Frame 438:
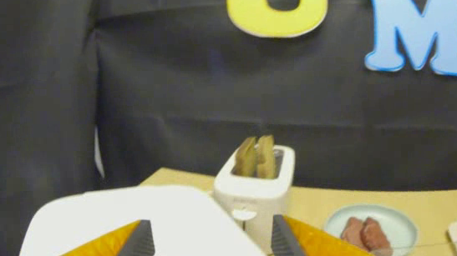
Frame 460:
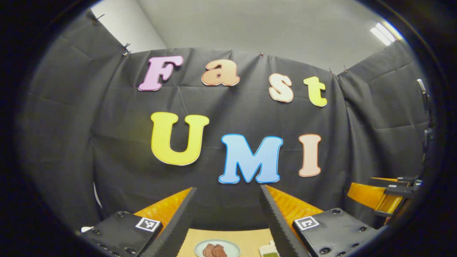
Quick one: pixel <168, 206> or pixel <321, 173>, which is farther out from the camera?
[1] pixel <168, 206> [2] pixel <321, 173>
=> [2] pixel <321, 173>
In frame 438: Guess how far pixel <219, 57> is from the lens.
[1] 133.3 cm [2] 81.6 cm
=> [2] 81.6 cm
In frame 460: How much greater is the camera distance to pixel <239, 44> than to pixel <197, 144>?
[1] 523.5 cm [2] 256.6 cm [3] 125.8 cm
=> [3] 125.8 cm
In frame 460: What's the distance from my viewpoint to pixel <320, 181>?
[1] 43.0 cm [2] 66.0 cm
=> [2] 66.0 cm
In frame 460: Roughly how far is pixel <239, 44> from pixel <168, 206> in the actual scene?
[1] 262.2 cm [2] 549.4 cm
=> [1] 262.2 cm
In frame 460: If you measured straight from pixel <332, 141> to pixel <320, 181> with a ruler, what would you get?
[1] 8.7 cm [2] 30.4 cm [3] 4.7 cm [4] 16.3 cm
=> [2] 30.4 cm
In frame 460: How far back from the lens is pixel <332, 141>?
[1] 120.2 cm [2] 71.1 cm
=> [2] 71.1 cm
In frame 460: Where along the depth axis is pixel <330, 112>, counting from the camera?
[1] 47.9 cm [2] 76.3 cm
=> [2] 76.3 cm
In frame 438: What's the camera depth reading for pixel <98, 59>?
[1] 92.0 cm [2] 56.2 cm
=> [1] 92.0 cm
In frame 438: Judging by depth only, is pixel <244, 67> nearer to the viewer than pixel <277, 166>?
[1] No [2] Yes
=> [1] No
